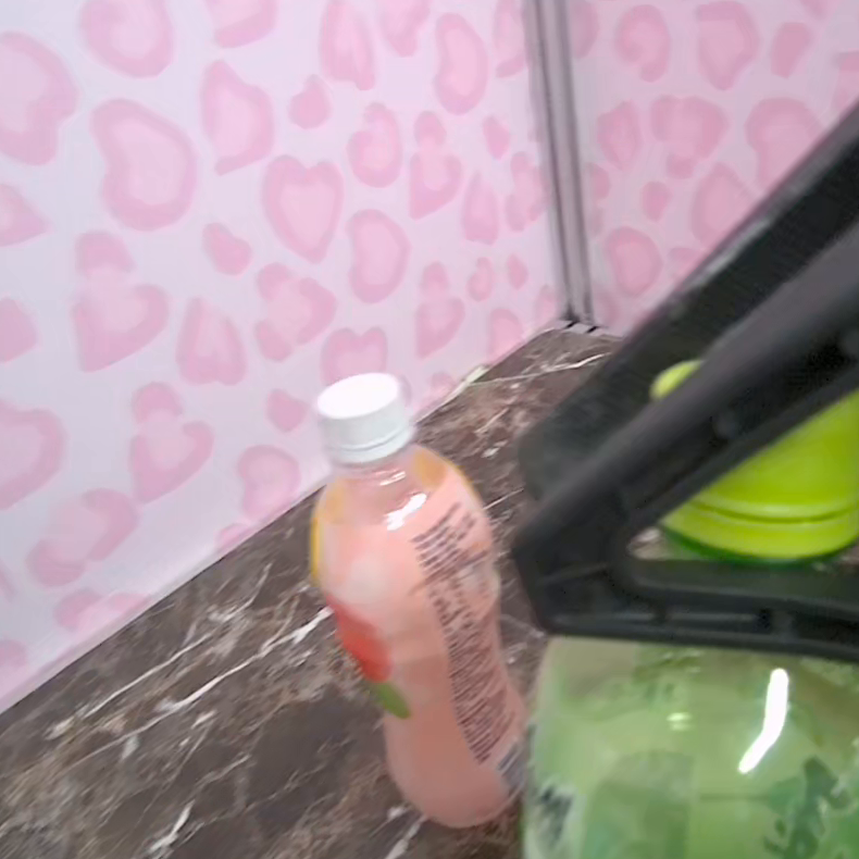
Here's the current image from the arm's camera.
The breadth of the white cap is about 3.0 centimeters.
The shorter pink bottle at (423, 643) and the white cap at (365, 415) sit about 8.4 centimeters from each other.
